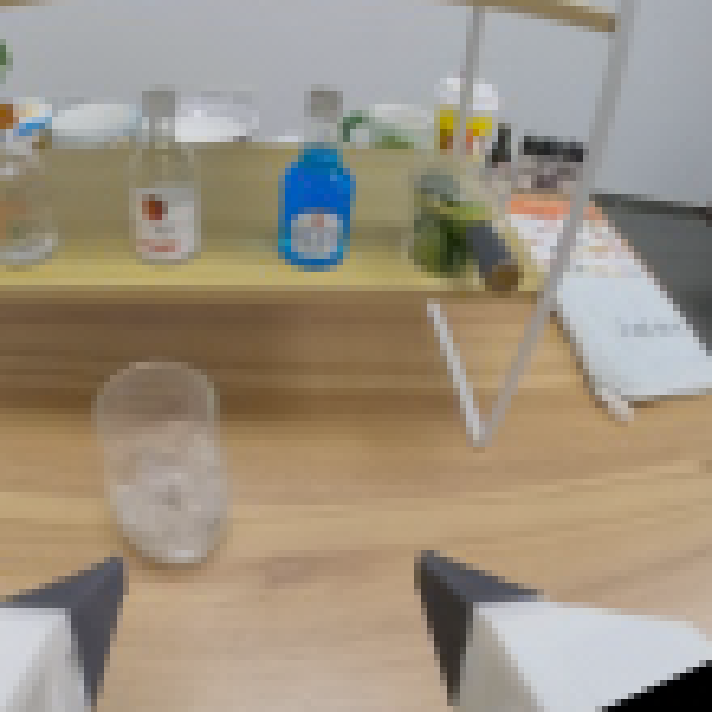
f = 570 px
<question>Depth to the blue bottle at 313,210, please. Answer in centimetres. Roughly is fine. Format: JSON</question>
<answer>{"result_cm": 29}</answer>
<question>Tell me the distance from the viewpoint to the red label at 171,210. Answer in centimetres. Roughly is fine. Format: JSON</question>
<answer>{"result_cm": 28}</answer>
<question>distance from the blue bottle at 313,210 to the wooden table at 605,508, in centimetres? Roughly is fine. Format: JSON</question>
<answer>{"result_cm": 33}</answer>
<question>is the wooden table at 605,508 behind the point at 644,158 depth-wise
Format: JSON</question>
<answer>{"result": false}</answer>
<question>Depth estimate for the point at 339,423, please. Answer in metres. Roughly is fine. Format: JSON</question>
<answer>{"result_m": 0.45}</answer>
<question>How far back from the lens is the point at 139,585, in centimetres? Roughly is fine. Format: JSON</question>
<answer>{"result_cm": 32}</answer>
